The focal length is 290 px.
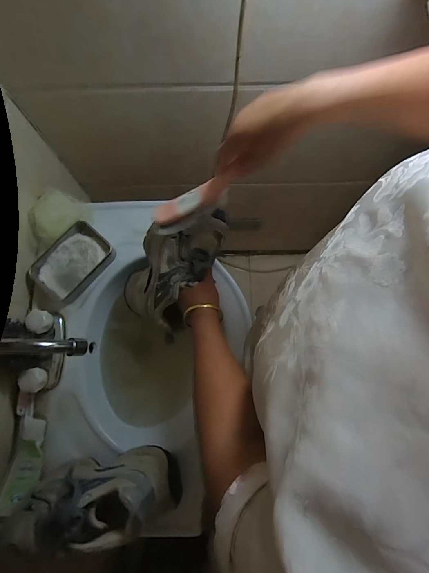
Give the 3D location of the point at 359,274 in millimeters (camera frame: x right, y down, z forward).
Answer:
(95, -8, 190)

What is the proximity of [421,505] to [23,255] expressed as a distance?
0.66 metres

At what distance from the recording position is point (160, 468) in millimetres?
443

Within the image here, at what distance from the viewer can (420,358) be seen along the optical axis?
13.4 cm

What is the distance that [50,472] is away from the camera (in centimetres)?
48.2

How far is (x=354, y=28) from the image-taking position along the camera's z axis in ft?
1.35

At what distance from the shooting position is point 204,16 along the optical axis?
40.2cm

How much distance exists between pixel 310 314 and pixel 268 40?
44.9 cm

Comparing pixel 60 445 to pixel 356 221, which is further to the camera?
pixel 60 445

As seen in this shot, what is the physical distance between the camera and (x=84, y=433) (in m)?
0.51

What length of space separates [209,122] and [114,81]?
18.5 cm

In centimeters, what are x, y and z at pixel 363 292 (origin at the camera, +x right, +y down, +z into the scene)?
(9.3, 0.4, 18.0)

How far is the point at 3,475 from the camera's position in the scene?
0.46 meters

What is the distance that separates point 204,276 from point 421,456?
38.2 centimetres

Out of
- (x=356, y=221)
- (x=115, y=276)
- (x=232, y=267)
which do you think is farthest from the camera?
(x=232, y=267)

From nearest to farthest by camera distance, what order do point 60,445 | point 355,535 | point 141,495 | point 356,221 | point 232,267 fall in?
point 355,535 → point 356,221 → point 141,495 → point 60,445 → point 232,267

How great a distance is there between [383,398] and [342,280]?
0.271 ft

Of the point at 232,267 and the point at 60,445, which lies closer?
the point at 60,445

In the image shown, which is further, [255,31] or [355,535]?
[255,31]

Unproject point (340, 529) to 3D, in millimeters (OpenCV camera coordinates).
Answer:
(50, 97, 115)

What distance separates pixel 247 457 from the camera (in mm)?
262

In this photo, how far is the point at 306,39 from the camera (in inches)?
16.85

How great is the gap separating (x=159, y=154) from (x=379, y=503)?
715 millimetres
